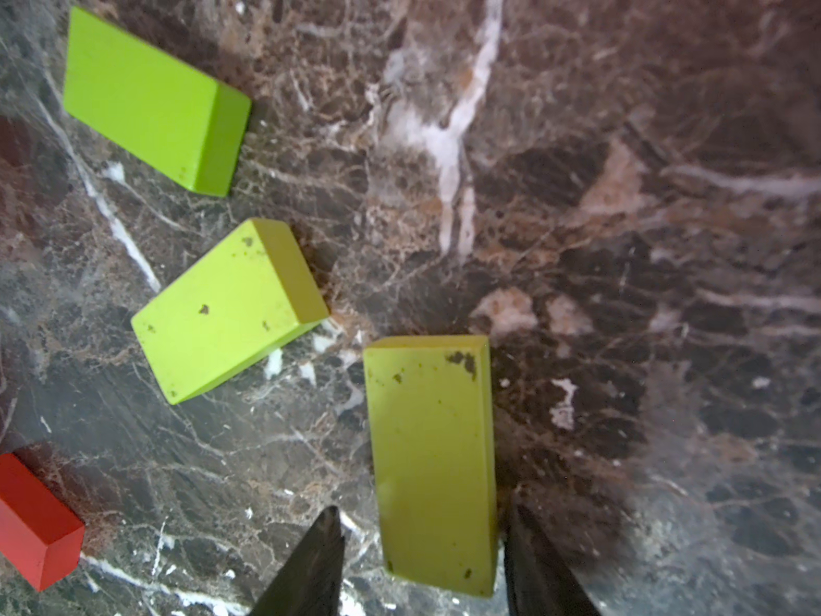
Question: Could you tell me how far to the left or right the lime green block located at (152, 103) is from the fingers? Roughly is fine.
Answer: 3 inches left.

Question: In this picture, the red block located at (34, 529) is left of the gripper or right?
Answer: Left.

Question: Forward distance along the gripper's pointing direction, fingertips to the lime green block located at (152, 103)? Roughly is fine.
Answer: 2 inches.

Question: Figure out if the end effector must move up or down in its own image frame to point at the red block located at (34, 529).
Answer: Down.

Question: Please report the up or down distance, in the wrist camera image, between the gripper's pointing line and the lime green block located at (152, 103). Roughly is fine.
Answer: 4 inches up.

